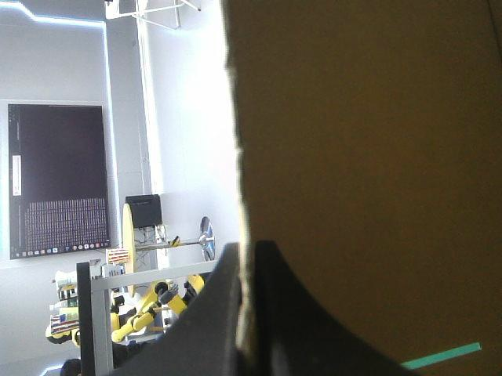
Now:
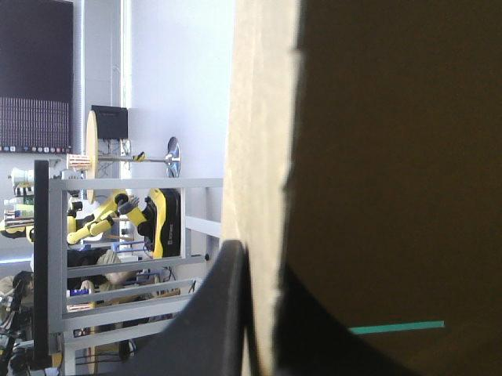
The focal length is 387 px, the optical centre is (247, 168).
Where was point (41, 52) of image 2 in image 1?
[76, 155]
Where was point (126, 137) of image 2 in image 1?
[160, 223]
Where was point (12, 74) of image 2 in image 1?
[52, 179]
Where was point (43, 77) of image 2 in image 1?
[80, 178]
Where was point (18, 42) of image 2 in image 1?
[55, 150]
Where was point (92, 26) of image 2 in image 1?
[121, 124]
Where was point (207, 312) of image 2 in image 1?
on the gripper
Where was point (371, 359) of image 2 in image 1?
on the gripper
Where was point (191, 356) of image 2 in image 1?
on the gripper
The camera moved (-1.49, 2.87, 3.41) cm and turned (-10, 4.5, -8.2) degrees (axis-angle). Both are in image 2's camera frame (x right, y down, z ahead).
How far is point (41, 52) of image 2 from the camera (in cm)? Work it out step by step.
Match in image 1: (76, 155)
Lens distortion: small
Corrected for the turn = (76, 155) rotated by (10, -4.5, 8.2) degrees = (42, 56)
Parallax in y = 56 − 52 = 4 px, too small to triangulate
Depth ≈ 395.3 cm
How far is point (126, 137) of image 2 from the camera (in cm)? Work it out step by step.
Match in image 1: (160, 223)
Lens distortion: small
Corrected for the turn = (160, 223) rotated by (10, -4.5, 8.2) degrees = (126, 140)
Parallax in y = 140 − 137 = 3 px, too small to triangulate
Depth ≈ 421.3 cm
